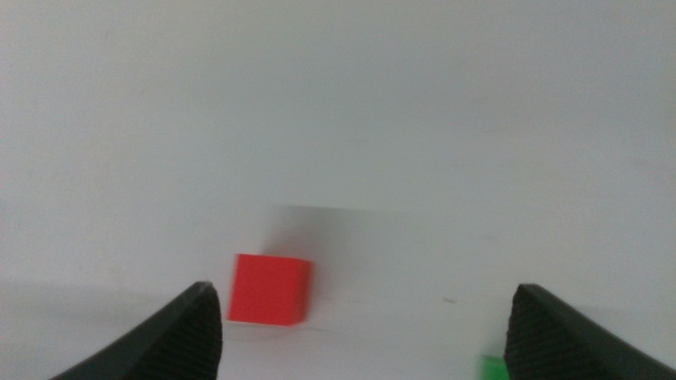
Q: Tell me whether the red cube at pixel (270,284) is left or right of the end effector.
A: Left.
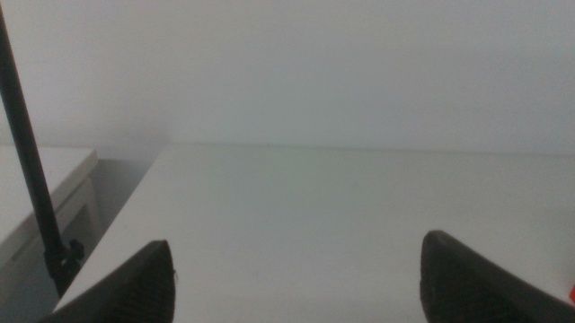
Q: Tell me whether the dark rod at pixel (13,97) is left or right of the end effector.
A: Left.
